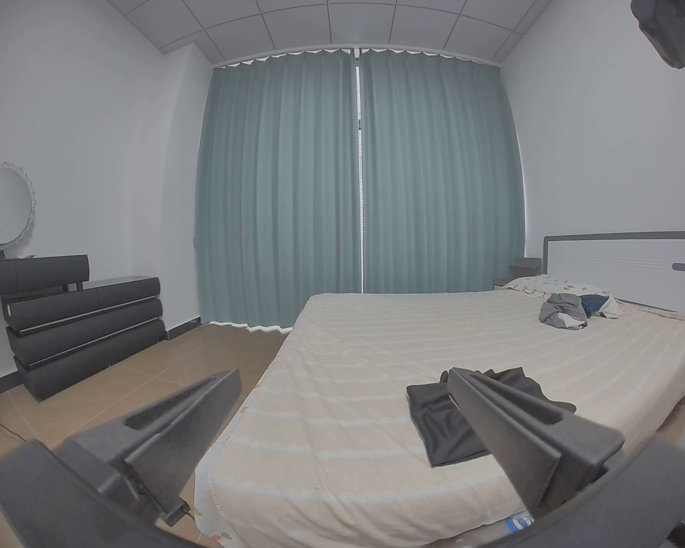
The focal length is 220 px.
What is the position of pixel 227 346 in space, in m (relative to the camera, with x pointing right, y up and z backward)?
(-0.897, -0.570, -1.601)

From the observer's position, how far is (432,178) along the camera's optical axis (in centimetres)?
181.9

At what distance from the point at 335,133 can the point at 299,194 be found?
0.659m

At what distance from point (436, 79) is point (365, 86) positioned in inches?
30.23

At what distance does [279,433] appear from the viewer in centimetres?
33.1

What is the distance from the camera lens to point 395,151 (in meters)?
1.805

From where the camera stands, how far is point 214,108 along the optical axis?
181.0 cm

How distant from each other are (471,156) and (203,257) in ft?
9.029

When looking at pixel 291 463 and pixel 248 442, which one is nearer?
pixel 291 463

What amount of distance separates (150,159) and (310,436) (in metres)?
2.319

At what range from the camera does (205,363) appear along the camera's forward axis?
129.3 cm

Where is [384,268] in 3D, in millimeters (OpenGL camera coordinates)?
(365, 44, -1919)

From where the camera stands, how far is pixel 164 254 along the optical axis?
1.576m

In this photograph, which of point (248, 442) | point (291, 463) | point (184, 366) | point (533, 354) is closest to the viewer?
point (291, 463)

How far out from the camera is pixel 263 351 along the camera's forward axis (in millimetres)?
1565

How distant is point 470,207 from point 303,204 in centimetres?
151.6

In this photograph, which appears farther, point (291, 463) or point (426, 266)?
point (426, 266)

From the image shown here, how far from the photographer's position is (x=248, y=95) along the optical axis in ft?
5.867

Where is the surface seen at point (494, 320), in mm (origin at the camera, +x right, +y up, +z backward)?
(703, -219, -910)

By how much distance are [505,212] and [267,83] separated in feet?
8.887

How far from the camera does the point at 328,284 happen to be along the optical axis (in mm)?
1945

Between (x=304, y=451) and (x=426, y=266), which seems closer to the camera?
(x=304, y=451)

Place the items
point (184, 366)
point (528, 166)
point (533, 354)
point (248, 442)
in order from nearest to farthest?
point (248, 442) < point (533, 354) < point (184, 366) < point (528, 166)
